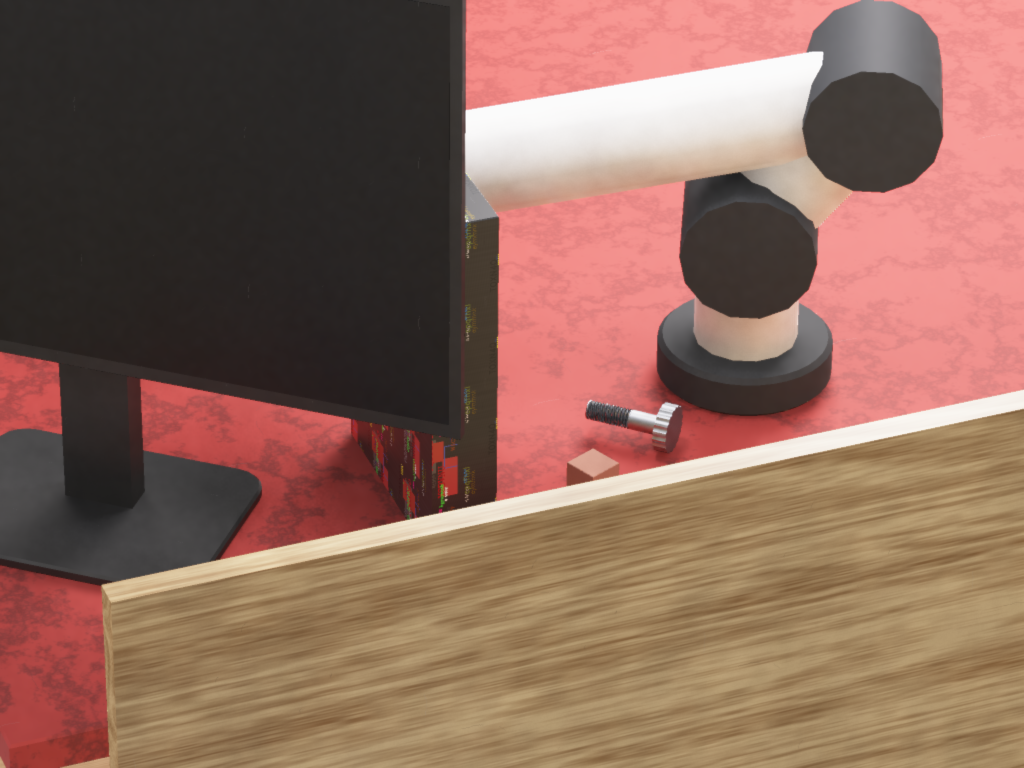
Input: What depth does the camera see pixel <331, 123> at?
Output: 3.28 m
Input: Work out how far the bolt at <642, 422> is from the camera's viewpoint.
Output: 3.61 m
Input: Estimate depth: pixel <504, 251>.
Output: 3.87 m
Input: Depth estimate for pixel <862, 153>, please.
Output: 3.54 m
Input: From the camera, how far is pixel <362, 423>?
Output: 3.60 m
